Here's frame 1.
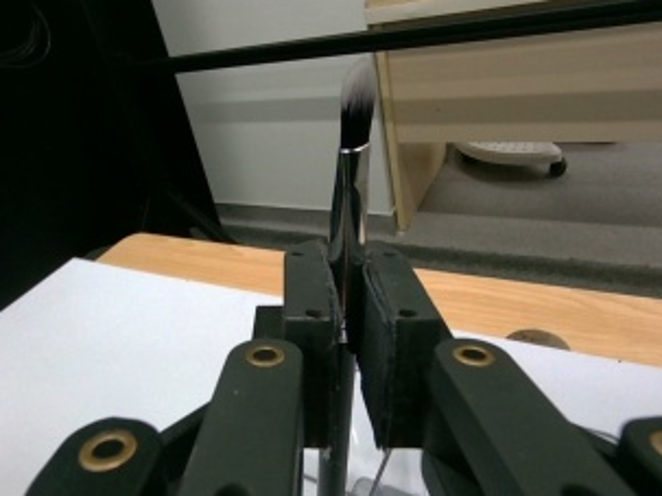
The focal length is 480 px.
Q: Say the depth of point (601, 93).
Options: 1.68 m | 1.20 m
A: 1.20 m
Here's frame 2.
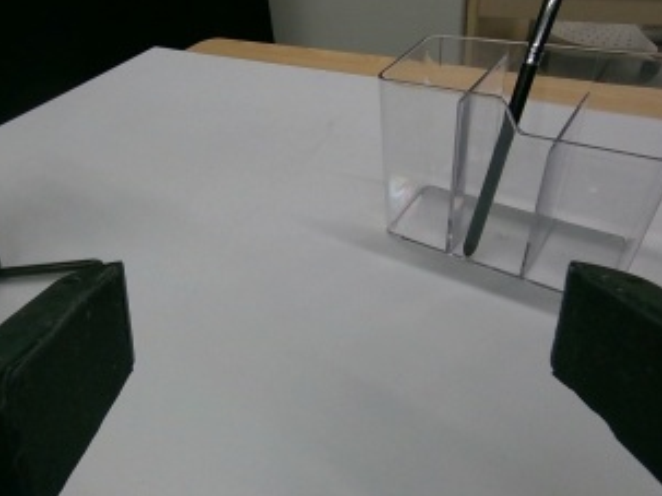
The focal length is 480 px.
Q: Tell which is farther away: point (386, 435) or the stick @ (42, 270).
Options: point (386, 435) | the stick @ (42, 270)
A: the stick @ (42, 270)
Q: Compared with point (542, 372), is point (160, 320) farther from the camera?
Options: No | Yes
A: Yes
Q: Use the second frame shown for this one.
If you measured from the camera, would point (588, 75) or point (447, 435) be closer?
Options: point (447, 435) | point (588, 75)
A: point (447, 435)
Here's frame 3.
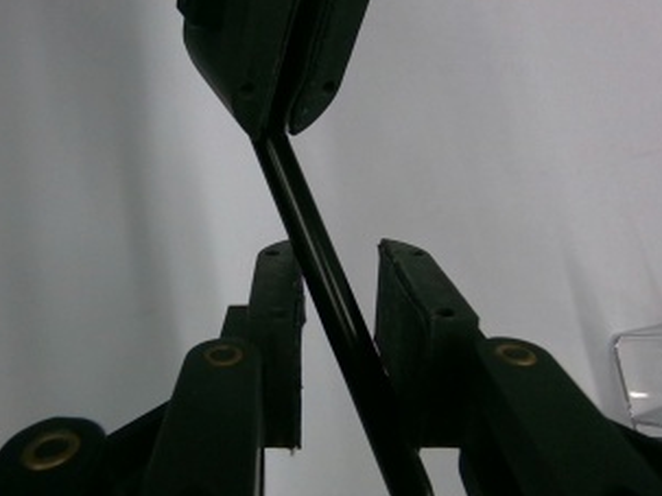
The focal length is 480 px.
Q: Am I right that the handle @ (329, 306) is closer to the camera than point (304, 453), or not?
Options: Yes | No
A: Yes
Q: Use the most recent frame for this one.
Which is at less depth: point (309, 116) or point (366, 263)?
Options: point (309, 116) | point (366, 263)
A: point (309, 116)
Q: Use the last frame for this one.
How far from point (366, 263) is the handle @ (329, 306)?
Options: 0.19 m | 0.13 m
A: 0.13 m
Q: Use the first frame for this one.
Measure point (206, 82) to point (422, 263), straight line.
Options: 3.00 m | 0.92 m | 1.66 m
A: 0.92 m
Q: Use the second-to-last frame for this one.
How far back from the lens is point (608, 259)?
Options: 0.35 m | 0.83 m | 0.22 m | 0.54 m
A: 0.22 m
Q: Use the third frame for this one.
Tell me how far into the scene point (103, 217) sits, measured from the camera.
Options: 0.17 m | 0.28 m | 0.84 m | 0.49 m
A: 0.17 m
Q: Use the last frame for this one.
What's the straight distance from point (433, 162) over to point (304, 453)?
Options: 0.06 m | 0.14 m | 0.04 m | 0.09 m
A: 0.14 m
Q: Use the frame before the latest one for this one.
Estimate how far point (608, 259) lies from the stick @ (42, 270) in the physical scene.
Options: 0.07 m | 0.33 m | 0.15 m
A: 0.33 m
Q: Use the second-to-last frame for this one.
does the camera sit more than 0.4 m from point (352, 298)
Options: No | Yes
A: No
